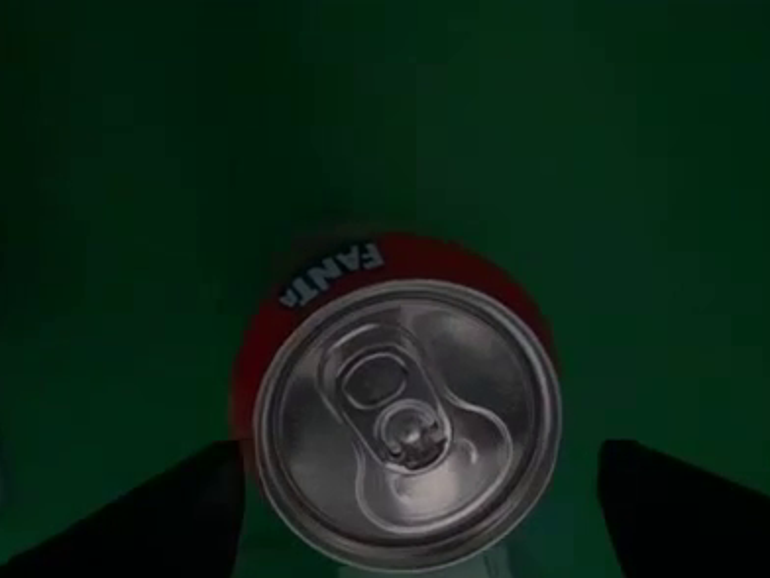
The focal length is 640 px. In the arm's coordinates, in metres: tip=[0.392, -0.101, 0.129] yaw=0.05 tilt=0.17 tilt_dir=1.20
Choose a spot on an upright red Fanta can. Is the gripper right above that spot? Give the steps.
Upright red Fanta can: pixel (405, 425)
Where the gripper would land: (412, 460)
Offset right in the picture ≈ -0.001 m
Offset up in the picture ≈ 0.006 m
Picture right, in the arm's axes = (cos(yaw), sin(yaw)) = (cos(0.05), sin(0.05)) = (0.999, 0.050)
Picture up, in the arm's axes = (-sin(yaw), cos(yaw)) = (-0.050, 0.999)
Move = offset right × picture right + offset up × picture up = -0.001 × (0.999, 0.050) + 0.006 × (-0.050, 0.999) = (-0.001, 0.006) m
New position = tip + move = (0.392, -0.101) + (-0.001, 0.006) = (0.391, -0.095) m
Length of the move = √((-0.001)² + 0.006²) = 0.006 m
Lined up (within 0.02 m)? 0.006 < 0.02, so yes
